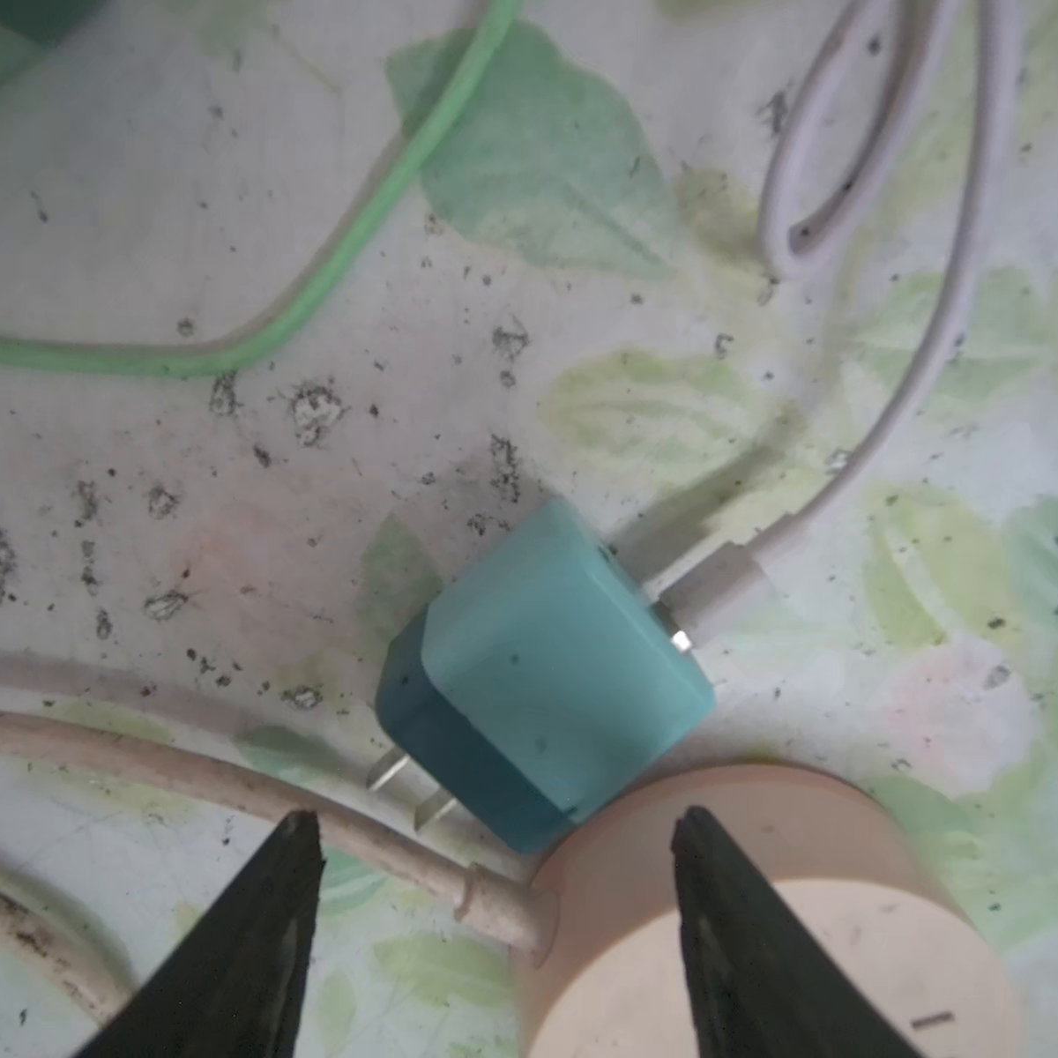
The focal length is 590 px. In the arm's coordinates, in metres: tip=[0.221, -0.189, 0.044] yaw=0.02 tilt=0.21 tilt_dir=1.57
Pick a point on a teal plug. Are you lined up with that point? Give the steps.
Teal plug: pixel (546, 668)
Where the gripper would land: (494, 811)
Offset right in the image ≈ 0.009 m
Offset up in the image ≈ 0.026 m
Image right, in the arm's axes = (cos(yaw), sin(yaw)) = (cos(0.02), sin(0.02)) = (1.000, 0.020)
Image up, in the arm's axes = (-sin(yaw), cos(yaw)) = (-0.020, 1.000)
Move = offset right × image right + offset up × image up = 0.009 × (1.000, 0.020) + 0.026 × (-0.020, 1.000) = (0.008, 0.026) m
New position = tip + move = (0.221, -0.189) + (0.008, 0.026) = (0.229, -0.163) m
Distance to move = √(0.008² + 0.026²) = 0.027 m
Lined up (within 0.02 m)? 0.027 ≥ 0.02, so no
